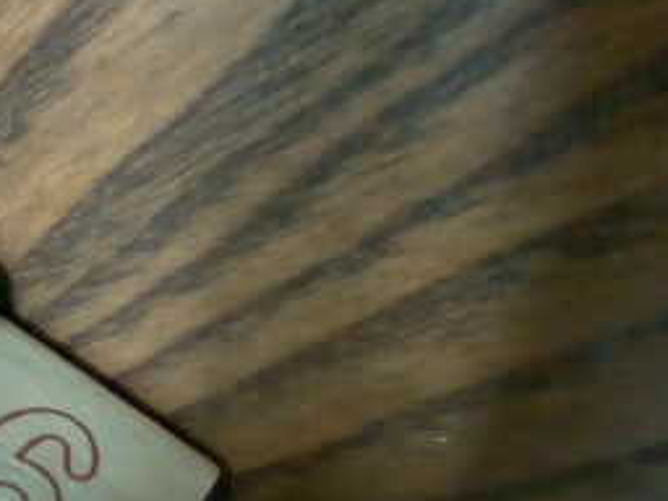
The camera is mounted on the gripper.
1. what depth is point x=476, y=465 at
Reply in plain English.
About 75 millimetres from the camera.
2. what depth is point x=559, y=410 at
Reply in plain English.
About 70 millimetres from the camera.
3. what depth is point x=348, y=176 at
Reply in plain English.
About 65 millimetres from the camera.
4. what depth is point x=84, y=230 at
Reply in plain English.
About 77 millimetres from the camera.
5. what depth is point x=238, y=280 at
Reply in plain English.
About 74 millimetres from the camera.
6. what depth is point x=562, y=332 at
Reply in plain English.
About 66 millimetres from the camera.
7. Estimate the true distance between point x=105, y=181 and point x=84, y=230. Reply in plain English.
Close to 6 millimetres.
